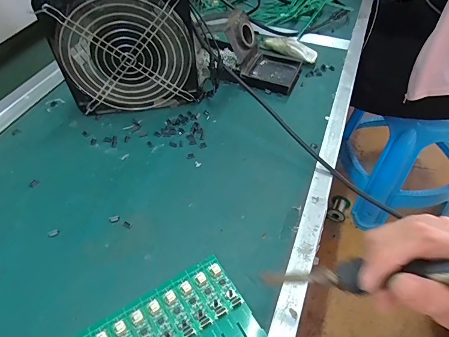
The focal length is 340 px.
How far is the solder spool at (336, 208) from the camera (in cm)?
119.1
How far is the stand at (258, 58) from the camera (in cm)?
46.5
